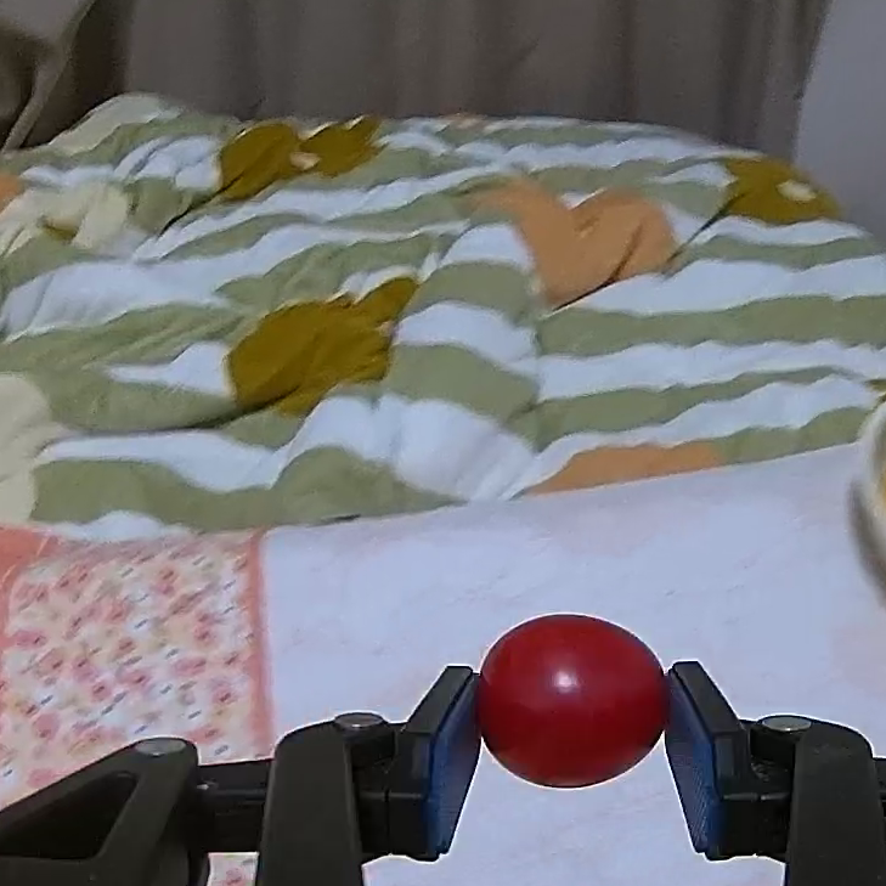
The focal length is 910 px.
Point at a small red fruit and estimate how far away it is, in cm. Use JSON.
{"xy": [574, 701], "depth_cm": 14.0}
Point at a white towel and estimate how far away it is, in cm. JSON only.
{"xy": [699, 558], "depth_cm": 39.0}
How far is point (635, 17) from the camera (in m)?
1.382
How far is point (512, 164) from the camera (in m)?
1.142
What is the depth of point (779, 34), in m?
1.325
